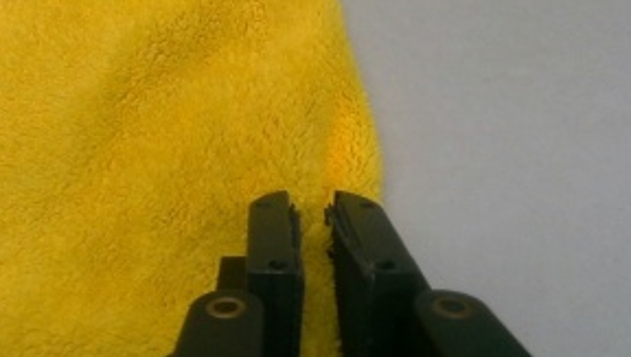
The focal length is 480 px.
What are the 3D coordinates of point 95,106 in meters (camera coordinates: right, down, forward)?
(-0.047, -0.015, 0.097)

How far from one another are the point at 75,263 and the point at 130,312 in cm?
1.4

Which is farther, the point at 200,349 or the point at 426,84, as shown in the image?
the point at 426,84

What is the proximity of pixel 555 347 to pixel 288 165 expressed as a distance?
0.075m

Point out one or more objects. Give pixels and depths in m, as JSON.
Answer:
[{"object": "yellow cloth", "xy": [73, 163], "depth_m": 0.092}]

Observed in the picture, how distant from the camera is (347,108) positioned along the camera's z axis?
0.111 metres

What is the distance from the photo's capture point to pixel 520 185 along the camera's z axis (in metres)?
0.132

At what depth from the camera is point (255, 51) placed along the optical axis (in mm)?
112

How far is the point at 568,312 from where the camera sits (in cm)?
11.8

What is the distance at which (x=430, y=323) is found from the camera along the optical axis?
0.067m

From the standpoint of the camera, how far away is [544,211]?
12.9 cm

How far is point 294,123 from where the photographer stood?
102 millimetres

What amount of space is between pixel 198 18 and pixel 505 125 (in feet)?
0.290

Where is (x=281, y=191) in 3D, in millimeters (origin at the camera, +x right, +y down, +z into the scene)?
(-7, 3, 95)

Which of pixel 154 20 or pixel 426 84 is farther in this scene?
pixel 426 84

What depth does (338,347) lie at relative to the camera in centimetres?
8.8
